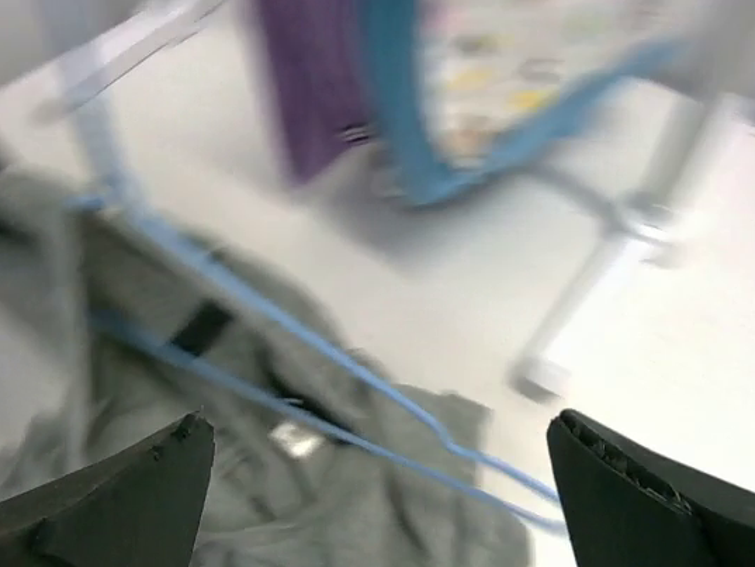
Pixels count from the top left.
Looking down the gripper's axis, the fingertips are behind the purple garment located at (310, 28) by 289 mm.
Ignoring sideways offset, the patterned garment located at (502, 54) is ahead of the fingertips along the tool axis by 232 mm.
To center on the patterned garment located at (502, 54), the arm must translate right.
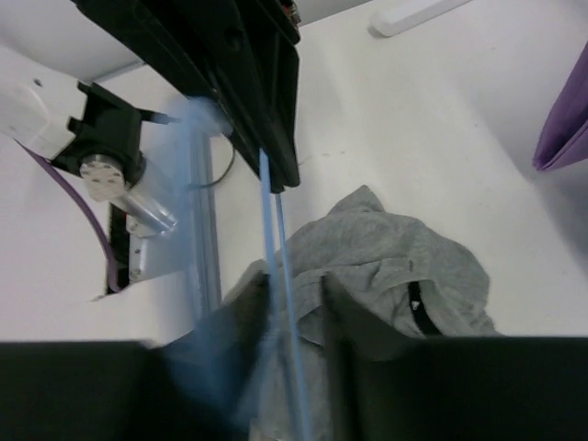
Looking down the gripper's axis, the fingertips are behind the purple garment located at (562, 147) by 163 mm.
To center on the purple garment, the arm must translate right.
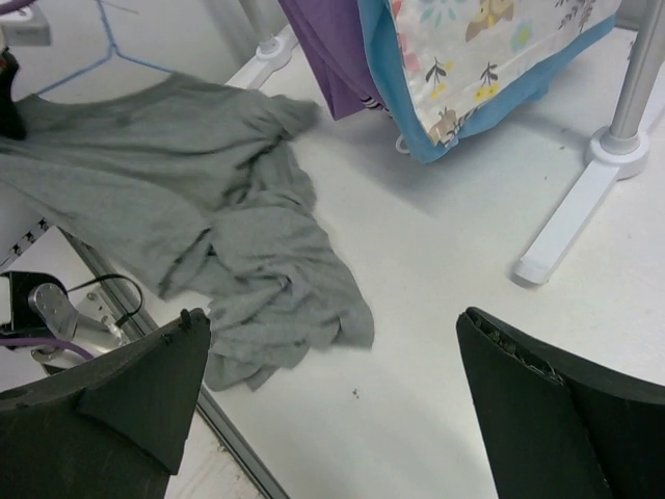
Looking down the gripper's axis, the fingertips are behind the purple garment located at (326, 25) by 307 mm.
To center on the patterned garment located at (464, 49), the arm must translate right.
